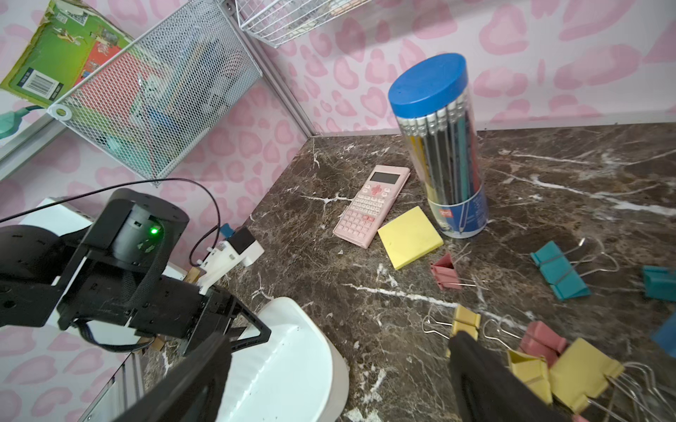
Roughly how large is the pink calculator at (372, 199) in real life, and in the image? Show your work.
True size ≈ 16.2 cm
Edge pixels: (349, 241), (392, 166)
Size in pixels = sqrt((392 - 349)^2 + (241 - 166)^2) = 86 px
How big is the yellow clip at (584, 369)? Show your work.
True size ≈ 5.1 cm
Edge pixels: (557, 398), (602, 352)
Size in pixels = sqrt((602 - 557)^2 + (398 - 352)^2) = 64 px
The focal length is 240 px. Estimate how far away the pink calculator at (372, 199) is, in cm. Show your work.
Depth = focal length * true size / size in pixels = 240 * 16.2 / 86 = 45.2 cm
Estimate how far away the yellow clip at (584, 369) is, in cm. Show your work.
Depth = focal length * true size / size in pixels = 240 * 5.1 / 64 = 19.1 cm
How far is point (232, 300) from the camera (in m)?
0.284
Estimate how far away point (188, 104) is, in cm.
49.0
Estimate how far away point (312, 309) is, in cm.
38.4
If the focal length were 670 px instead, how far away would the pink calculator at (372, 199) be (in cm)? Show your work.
Depth = focal length * true size / size in pixels = 670 * 16.2 / 86 = 126.2 cm
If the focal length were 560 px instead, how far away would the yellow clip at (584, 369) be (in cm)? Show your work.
Depth = focal length * true size / size in pixels = 560 * 5.1 / 64 = 44.6 cm
